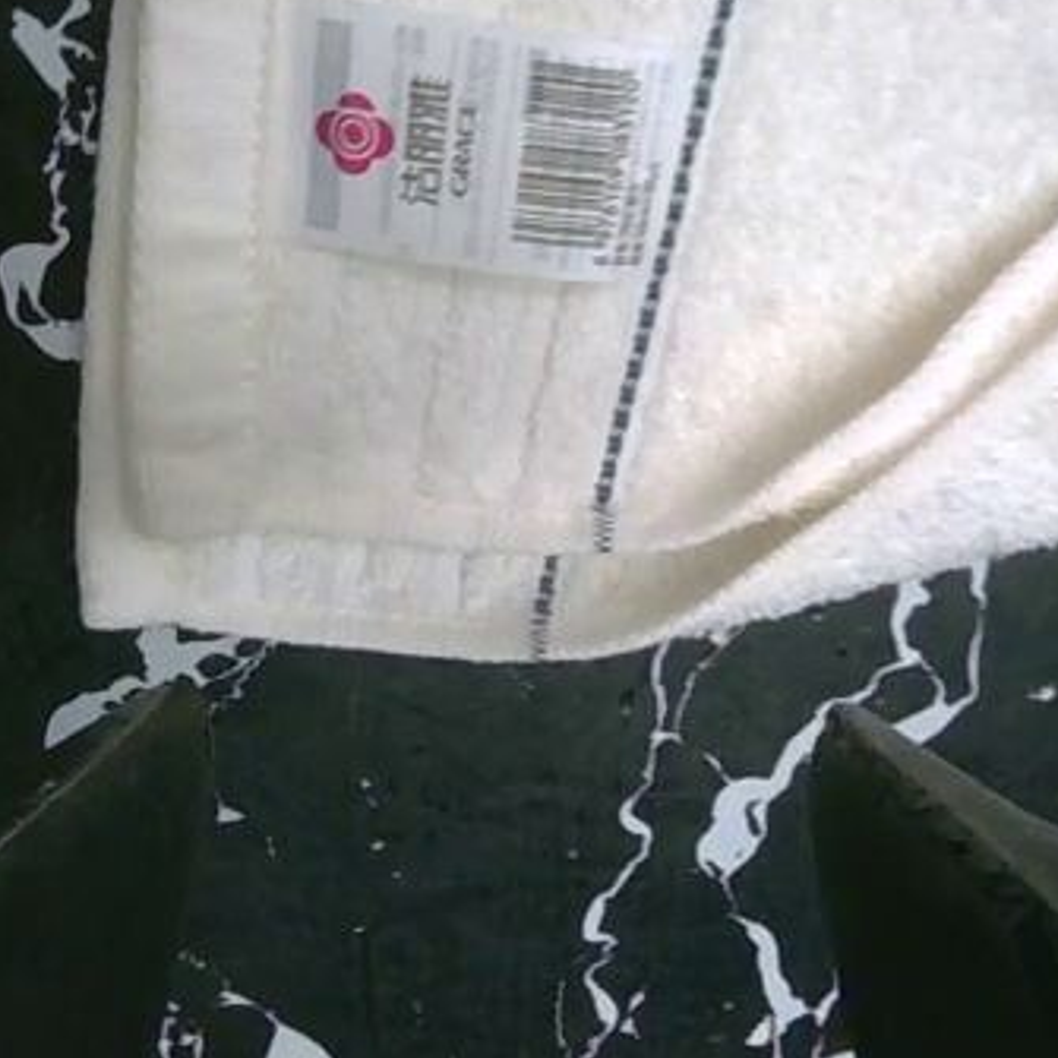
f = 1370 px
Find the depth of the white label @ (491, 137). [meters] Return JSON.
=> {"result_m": 0.178}
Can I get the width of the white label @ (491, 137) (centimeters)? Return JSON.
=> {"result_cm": 3.1}
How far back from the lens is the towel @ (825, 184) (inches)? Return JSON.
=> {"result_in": 7.4}
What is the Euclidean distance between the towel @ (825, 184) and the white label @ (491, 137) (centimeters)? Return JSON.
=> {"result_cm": 4.7}
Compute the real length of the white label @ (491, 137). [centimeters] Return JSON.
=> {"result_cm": 5.1}
